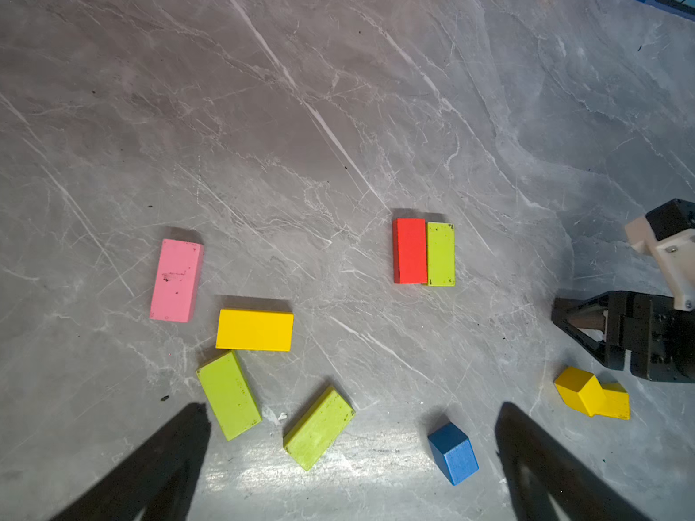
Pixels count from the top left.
Would a ruler show the red block @ (408, 228) as wider than 60 mm?
Nope.
Between the pink bar @ (181, 258) and the red block @ (408, 228), which is nearer the lens?
Between the red block @ (408, 228) and the pink bar @ (181, 258), the one more in the foreground is the pink bar.
how far the red block @ (408, 228) from the pink bar @ (181, 258)
The vector from the red block @ (408, 228) to the pink bar @ (181, 258) has a length of 201 mm.
